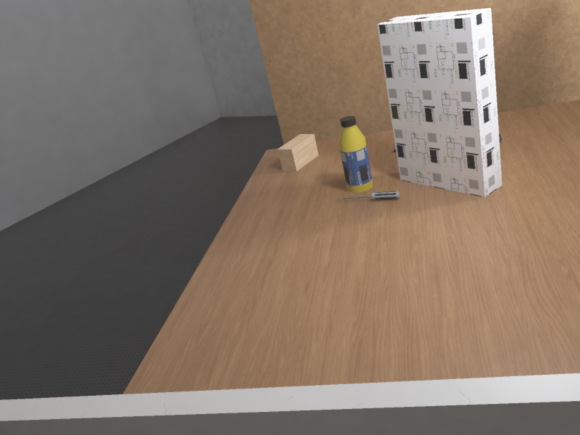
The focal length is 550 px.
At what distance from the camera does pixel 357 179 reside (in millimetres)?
1094

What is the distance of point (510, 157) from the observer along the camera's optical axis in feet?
3.59

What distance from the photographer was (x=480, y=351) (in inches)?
24.90

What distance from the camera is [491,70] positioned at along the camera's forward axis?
2.945 feet

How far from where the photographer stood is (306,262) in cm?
90.2

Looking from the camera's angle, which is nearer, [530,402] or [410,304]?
[530,402]

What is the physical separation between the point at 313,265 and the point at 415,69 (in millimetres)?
392

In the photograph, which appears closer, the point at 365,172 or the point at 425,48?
the point at 425,48

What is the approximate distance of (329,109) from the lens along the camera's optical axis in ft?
5.45

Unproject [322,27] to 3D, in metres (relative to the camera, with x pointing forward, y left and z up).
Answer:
(1.554, -0.094, 0.541)

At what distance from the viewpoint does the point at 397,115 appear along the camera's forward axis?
1041 mm

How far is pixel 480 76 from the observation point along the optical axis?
34.74 inches

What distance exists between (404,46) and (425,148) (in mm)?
191

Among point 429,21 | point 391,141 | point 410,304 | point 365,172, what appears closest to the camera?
point 410,304

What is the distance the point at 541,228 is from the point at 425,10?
873mm

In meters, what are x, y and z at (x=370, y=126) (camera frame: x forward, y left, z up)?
(1.663, -0.246, 0.277)

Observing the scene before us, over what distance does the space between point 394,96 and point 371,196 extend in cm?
19.1

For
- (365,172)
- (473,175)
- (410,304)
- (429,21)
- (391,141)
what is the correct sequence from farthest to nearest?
(391,141), (365,172), (473,175), (429,21), (410,304)

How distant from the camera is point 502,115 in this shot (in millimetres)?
1320

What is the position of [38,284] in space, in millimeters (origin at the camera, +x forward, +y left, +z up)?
(2613, 1201, -321)

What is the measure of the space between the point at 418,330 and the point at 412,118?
0.47 m

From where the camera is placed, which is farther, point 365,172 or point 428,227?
point 365,172

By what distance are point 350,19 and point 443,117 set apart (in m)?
0.69
